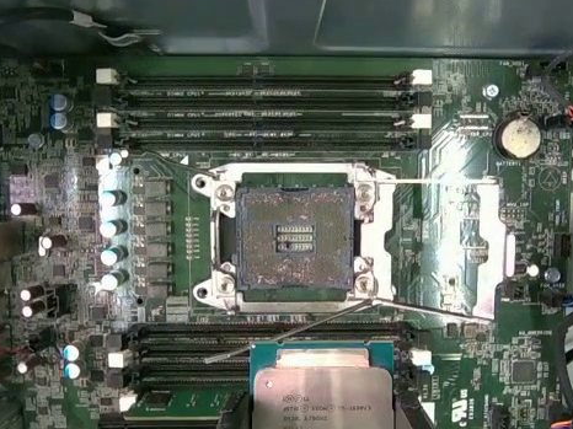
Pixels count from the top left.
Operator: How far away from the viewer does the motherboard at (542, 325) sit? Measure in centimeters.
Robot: 25.4 cm
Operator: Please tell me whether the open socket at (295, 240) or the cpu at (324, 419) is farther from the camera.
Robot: the open socket
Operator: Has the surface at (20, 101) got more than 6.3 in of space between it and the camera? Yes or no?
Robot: yes
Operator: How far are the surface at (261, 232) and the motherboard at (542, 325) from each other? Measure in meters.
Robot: 0.157 m
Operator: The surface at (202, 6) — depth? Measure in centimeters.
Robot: 18.6 cm
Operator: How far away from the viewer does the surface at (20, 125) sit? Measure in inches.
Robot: 9.6 in
